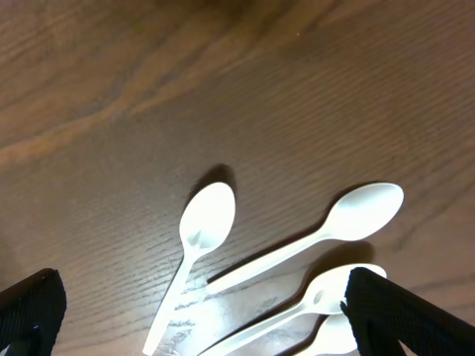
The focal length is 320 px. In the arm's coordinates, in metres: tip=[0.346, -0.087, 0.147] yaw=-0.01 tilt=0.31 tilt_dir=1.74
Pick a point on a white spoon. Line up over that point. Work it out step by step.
White spoon: pixel (209, 212)
Going straight down, the gripper lands at: (211, 199)
Offset right in the picture ≈ -0.002 m
Offset up in the picture ≈ -0.011 m
Picture right, in the arm's axes = (cos(yaw), sin(yaw)) = (cos(-0.01), sin(-0.01)) = (1.000, -0.010)
Picture up, in the arm's axes = (-sin(yaw), cos(yaw)) = (0.010, 1.000)
Move = offset right × picture right + offset up × picture up = -0.002 × (1.000, -0.010) + (-0.011) × (0.010, 1.000) = (-0.002, -0.011) m
Goal = tip + move = (0.346, -0.087) + (-0.002, -0.011) = (0.344, -0.098) m
Distance to move = √((-0.002)² + (-0.011)²) = 0.011 m
Lined up before the move (within 0.02 m)? 0.011 < 0.02, so yes
